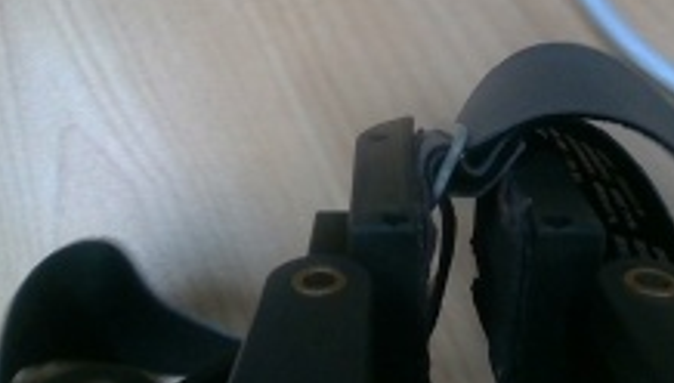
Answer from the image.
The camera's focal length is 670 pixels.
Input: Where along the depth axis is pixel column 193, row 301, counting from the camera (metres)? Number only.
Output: 0.158
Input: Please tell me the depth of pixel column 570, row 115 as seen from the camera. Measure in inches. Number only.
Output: 3.8
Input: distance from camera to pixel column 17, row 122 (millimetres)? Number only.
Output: 167
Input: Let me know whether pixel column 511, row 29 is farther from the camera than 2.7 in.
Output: Yes.
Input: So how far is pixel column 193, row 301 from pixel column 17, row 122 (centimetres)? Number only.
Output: 6.2
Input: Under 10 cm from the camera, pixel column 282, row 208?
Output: No.
